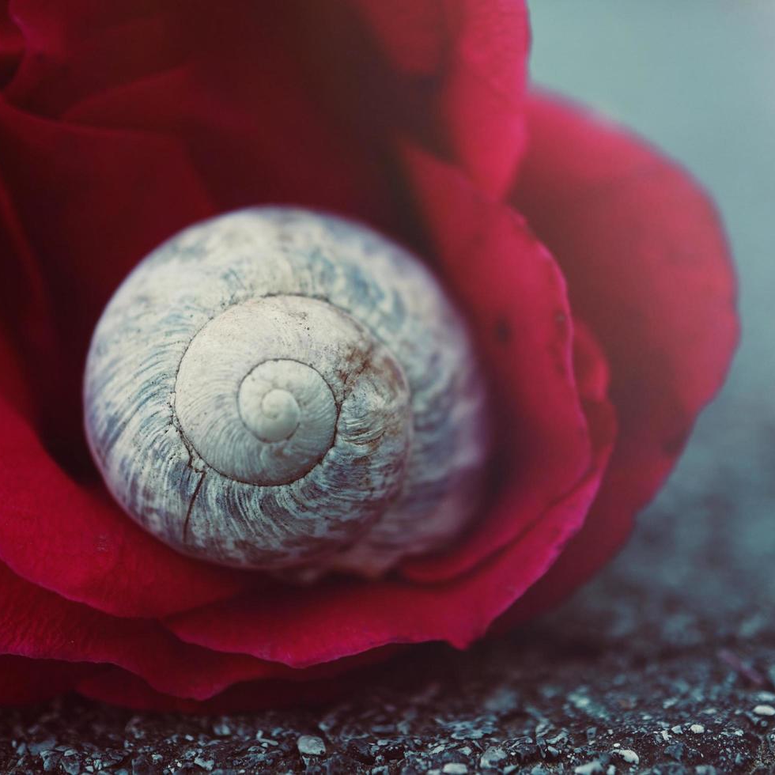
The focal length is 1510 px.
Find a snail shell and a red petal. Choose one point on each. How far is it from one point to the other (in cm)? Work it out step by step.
Snail shell: pixel (285, 395), depth ≈ 10.3 cm
Red petal: pixel (629, 302), depth ≈ 12.3 cm
Difference in the image plane ≈ 2.7 cm
Depth difference = 12.3 - 10.3 = 2.0 cm
Straight-line distance = sqrt(difference in the image plane^2 + depth difference^2) = sqrt(2.7^2 + 2.0^2) = 3.4 cm
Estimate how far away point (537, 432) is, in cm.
11.5
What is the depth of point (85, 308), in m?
0.12
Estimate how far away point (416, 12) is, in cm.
11.1
